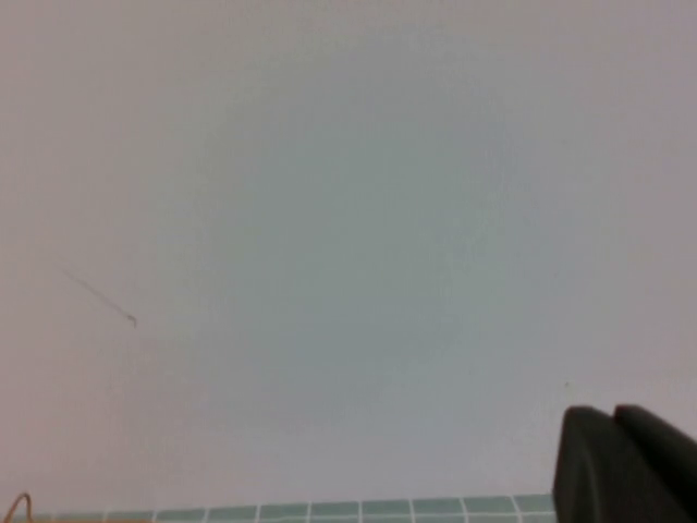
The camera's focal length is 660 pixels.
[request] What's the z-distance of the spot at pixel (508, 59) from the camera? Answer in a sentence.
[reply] The spot at pixel (508, 59) lies at roughly 20.0 inches from the camera.
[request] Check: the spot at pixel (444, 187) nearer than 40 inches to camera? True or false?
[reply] true
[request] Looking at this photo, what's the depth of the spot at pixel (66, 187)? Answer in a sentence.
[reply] Looking through the camera, the spot at pixel (66, 187) is about 21.0 inches away.
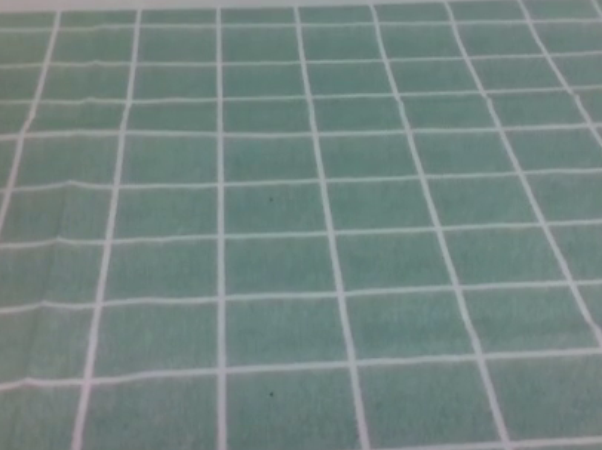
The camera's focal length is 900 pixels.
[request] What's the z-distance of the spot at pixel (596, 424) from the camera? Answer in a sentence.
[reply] The spot at pixel (596, 424) lies at roughly 12.4 inches from the camera.
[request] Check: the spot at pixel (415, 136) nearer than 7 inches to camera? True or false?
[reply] false
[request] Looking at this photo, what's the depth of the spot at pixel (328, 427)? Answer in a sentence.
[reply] Looking through the camera, the spot at pixel (328, 427) is about 12.2 inches away.
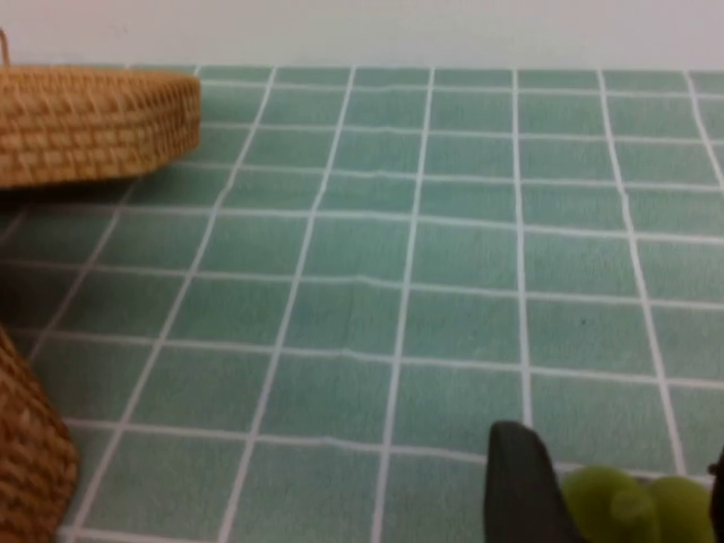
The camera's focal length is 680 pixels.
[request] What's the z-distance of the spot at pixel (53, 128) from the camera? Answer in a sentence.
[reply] The spot at pixel (53, 128) lies at roughly 8.9 inches from the camera.
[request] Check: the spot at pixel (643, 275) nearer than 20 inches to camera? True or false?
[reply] true
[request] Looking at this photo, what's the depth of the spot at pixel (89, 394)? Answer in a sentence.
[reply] Looking through the camera, the spot at pixel (89, 394) is about 10.0 inches away.
